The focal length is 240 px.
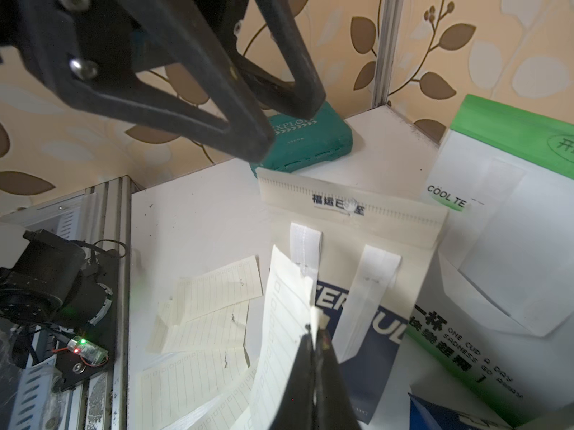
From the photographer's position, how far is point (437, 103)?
1.656 ft

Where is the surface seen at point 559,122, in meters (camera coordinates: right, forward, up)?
(0.215, 0.167, 0.068)

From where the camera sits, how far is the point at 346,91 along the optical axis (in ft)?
2.230

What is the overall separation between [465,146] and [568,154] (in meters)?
0.071

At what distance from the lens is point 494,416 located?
0.260 metres

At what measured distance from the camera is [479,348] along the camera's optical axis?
24.9cm

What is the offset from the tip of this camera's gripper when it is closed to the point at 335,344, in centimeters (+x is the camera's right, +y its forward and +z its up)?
(2.8, 9.0, -4.5)

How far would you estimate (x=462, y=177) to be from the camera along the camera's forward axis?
0.724ft

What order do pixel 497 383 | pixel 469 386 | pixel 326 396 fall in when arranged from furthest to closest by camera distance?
pixel 469 386, pixel 497 383, pixel 326 396

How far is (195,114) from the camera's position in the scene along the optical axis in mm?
93

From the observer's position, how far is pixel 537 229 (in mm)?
189

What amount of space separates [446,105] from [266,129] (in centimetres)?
57.3

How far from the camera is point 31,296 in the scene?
1.029 feet

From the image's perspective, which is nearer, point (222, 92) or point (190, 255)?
point (222, 92)

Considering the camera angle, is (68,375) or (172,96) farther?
(68,375)

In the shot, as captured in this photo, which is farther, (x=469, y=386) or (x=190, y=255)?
(x=190, y=255)

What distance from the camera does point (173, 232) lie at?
509 mm

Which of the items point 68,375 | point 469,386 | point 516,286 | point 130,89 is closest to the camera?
point 130,89

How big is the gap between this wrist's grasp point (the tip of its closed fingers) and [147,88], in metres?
0.113

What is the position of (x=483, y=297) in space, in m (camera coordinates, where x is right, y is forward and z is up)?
(0.196, 0.223, -0.077)

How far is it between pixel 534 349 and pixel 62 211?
32.32 inches

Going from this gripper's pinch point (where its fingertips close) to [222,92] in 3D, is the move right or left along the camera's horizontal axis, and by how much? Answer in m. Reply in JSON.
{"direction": "left", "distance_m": 0.030}

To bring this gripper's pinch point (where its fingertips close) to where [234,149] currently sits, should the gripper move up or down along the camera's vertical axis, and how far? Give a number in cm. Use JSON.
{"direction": "up", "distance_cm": 7.1}

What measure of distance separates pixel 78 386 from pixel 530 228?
565 millimetres

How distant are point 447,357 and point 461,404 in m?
0.048

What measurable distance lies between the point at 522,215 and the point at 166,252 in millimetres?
526

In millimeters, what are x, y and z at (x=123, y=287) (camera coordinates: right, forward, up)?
(-275, 443, -115)
